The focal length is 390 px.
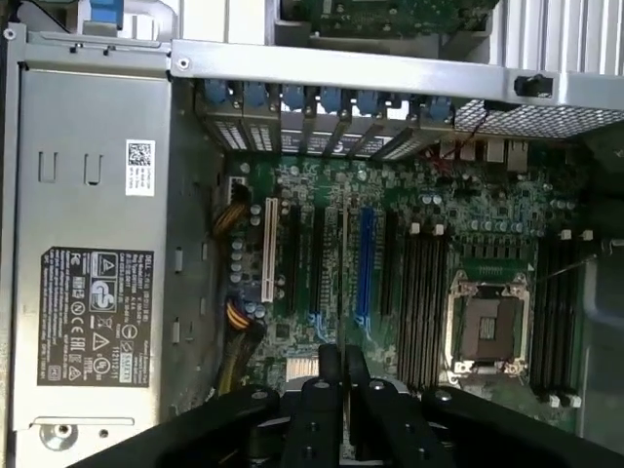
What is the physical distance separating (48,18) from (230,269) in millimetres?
200

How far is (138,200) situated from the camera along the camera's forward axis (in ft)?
0.578

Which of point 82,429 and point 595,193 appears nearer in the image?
point 82,429

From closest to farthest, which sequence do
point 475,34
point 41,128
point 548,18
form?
1. point 41,128
2. point 475,34
3. point 548,18

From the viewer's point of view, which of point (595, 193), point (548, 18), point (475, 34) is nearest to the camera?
point (475, 34)

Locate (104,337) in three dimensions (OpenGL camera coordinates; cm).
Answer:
(-9.6, -4.6, -17.7)

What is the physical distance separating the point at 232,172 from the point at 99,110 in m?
0.153

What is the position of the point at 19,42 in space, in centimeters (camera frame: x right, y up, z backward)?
(-12.8, 8.6, -16.7)

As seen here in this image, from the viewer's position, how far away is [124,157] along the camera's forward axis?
6.88 inches

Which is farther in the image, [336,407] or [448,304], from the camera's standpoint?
[448,304]

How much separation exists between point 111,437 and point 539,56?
0.453 meters

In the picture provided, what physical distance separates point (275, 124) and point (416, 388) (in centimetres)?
25.4

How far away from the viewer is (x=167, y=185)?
17.8cm

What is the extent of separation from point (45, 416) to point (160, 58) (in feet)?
0.567

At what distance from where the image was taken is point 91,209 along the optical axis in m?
0.174

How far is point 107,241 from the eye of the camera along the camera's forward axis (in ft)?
0.575

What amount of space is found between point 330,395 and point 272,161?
0.251 meters

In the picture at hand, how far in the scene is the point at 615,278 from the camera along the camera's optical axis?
1.060 ft

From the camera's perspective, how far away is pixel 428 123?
8.76 inches

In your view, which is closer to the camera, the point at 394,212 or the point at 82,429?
the point at 82,429

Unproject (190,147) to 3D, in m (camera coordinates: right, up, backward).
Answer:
(-0.067, 0.050, -0.213)

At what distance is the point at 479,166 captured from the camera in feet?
1.101

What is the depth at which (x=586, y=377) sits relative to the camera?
1.127 ft
